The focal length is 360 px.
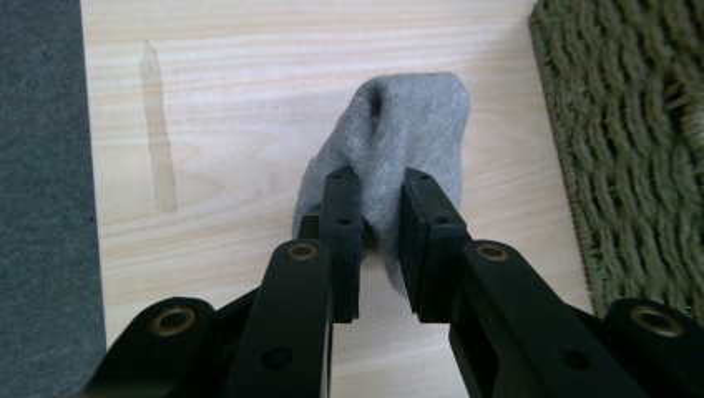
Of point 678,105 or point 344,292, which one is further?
point 678,105

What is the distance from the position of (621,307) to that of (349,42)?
0.18 metres

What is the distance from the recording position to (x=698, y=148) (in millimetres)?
135

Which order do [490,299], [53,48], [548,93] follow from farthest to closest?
[53,48], [548,93], [490,299]

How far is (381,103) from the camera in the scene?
0.11m

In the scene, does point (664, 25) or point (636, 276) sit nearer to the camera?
point (664, 25)

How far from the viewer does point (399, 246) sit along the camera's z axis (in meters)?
0.11

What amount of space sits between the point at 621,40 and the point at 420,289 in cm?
15.5

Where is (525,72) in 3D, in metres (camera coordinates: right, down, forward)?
(0.101, -0.074, 0.209)

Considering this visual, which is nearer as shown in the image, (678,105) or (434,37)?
(678,105)

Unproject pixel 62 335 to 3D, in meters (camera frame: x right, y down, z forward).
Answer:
(-0.575, 0.271, 0.708)

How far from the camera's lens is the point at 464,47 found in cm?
20.6

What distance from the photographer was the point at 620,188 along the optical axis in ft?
0.55

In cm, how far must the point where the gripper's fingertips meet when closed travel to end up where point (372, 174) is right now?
1.2

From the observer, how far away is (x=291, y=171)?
0.18m

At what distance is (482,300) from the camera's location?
0.216 ft

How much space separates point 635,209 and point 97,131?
0.26 m

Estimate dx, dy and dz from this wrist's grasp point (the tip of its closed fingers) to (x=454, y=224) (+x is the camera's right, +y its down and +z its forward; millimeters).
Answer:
(13, 4, -29)

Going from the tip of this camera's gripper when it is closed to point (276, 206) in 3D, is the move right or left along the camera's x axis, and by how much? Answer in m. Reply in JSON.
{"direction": "left", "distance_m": 0.048}

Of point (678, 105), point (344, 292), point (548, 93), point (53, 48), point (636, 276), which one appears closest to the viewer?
point (344, 292)

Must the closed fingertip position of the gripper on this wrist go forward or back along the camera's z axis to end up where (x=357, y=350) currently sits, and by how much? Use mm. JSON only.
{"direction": "forward", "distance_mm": 65}

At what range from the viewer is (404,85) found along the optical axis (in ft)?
0.36

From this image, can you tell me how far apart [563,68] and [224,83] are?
180mm

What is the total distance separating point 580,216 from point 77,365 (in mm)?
898

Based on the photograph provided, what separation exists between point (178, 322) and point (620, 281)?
197 mm

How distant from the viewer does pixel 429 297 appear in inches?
3.41

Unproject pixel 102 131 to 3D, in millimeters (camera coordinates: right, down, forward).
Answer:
(-123, -33, 176)
